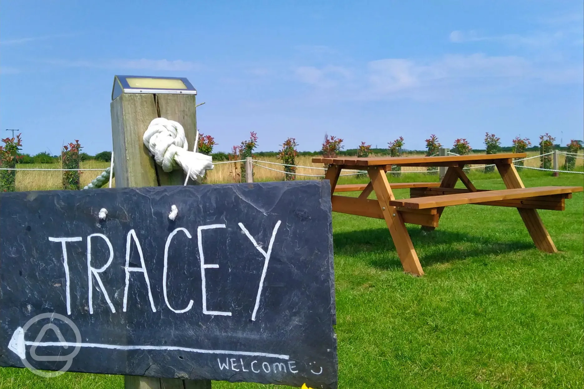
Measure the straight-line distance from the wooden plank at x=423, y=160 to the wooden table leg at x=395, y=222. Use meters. roughly 0.55 m
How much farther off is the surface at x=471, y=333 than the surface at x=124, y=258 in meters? The surface at x=471, y=333 is 1.21 m farther back.
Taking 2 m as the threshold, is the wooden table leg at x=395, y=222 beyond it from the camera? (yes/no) yes
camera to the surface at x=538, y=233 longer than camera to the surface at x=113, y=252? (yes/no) yes
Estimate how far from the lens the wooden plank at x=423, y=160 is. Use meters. Maybe 4.42 m.
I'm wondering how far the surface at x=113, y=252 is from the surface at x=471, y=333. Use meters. Roughly 1.88 m.
